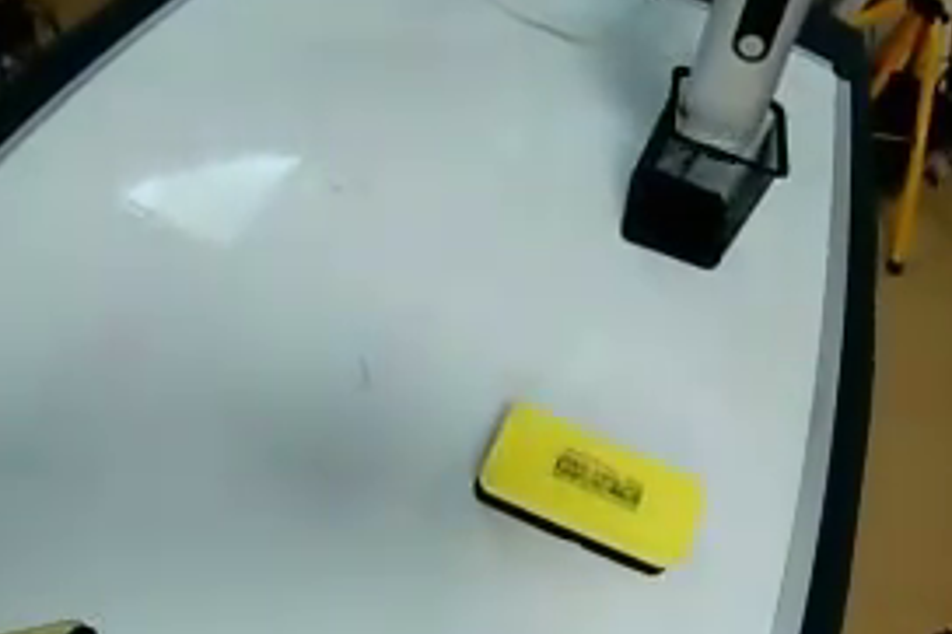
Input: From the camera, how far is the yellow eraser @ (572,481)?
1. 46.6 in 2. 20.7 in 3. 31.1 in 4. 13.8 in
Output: 4
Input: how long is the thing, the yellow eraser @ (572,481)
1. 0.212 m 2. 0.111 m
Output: 2
